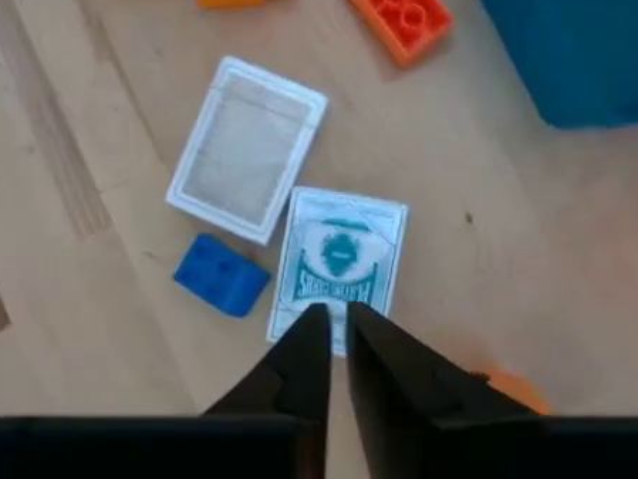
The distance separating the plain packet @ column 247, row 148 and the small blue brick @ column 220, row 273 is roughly 7.3 centimeters.
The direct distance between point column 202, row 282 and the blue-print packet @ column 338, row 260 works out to 7.9 centimeters.
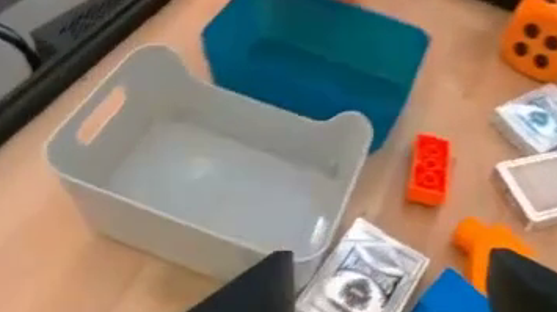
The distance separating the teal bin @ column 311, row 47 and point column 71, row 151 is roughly 27.1 centimeters.
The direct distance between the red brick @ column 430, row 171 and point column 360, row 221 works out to 8.5 centimeters.
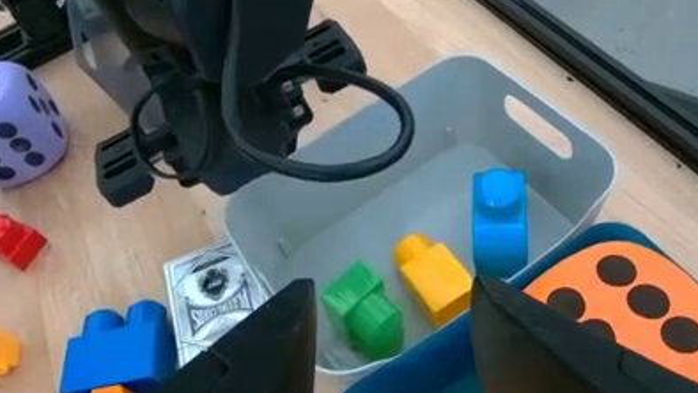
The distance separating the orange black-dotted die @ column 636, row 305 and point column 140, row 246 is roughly 34.3 centimeters.
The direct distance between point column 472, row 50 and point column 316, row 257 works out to 22.6 centimeters.
